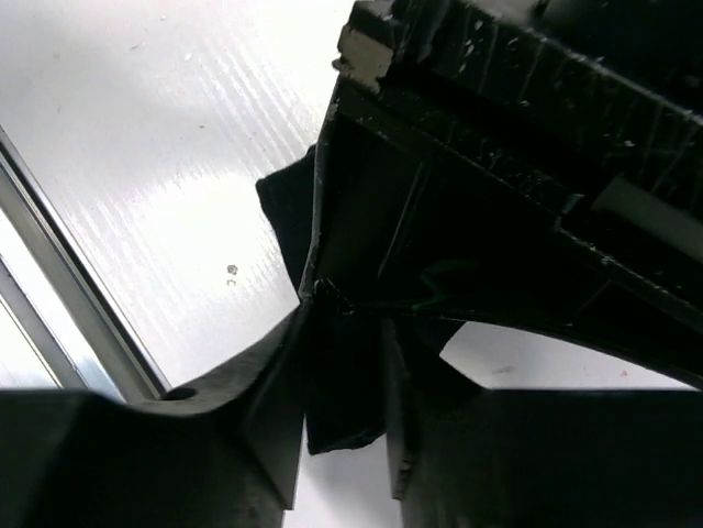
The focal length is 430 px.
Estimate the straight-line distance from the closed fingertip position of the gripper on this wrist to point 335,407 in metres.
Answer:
0.036

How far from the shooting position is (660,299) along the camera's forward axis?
6.6 centimetres

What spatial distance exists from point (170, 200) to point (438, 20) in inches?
5.24

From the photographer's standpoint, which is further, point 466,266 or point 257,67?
point 257,67

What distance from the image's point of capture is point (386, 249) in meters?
0.112

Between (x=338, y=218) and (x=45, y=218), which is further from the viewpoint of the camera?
(x=45, y=218)

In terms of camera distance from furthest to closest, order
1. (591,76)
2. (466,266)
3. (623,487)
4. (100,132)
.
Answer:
(100,132) → (466,266) → (591,76) → (623,487)

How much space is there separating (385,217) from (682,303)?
2.45 inches

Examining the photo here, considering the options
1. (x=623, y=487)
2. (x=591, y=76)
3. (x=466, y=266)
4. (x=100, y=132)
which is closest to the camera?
(x=623, y=487)

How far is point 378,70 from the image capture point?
0.214ft

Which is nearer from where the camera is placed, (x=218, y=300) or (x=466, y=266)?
(x=466, y=266)

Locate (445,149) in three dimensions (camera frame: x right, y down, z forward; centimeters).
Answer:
(1.4, -1.9, 7.3)

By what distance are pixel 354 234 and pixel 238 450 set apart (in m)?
0.065

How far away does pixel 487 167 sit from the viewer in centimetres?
7.0

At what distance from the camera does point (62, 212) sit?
0.533 feet

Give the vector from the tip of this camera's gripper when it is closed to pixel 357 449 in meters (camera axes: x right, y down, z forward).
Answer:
(0.004, 0.056, 0.021)

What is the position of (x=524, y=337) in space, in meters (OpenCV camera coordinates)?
(0.065, 0.030, 0.170)

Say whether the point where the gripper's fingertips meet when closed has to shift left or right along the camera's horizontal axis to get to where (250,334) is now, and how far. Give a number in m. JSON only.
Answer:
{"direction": "left", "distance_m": 0.037}

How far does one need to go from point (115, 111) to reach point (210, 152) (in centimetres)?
3.8

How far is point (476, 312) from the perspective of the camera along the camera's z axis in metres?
0.101

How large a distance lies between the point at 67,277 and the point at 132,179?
46mm

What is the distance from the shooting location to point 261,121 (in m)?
0.163

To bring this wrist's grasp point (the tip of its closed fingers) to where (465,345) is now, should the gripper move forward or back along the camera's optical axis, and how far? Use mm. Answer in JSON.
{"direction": "forward", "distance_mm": 20}

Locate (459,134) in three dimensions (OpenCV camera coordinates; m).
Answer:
(0.016, -0.021, 0.070)

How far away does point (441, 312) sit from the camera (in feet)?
0.360

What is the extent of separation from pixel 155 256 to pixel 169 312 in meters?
0.022

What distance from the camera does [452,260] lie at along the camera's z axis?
10.3 centimetres
